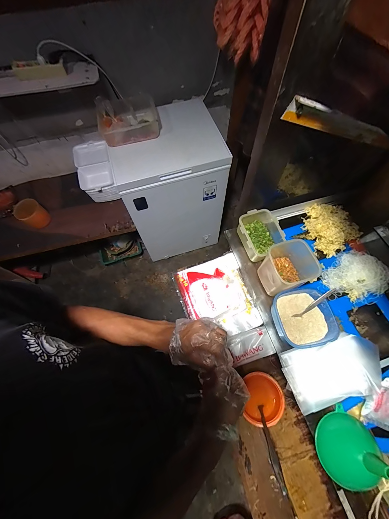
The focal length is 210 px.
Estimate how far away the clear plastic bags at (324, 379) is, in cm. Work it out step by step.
Opposite edges: (288, 383), (379, 353)
Real size ≈ 19.7 cm
Apparent size = √((379 − 288)² + (383 − 353)²) = 96 px
Distance = focal length × real size / apparent size = 210 × 19.7 / 96 = 43.1 cm
